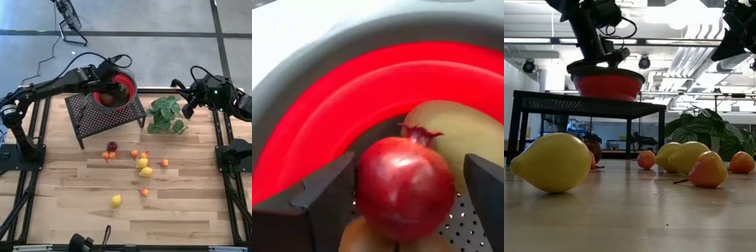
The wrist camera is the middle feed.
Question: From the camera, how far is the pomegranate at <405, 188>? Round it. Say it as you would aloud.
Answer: Three inches

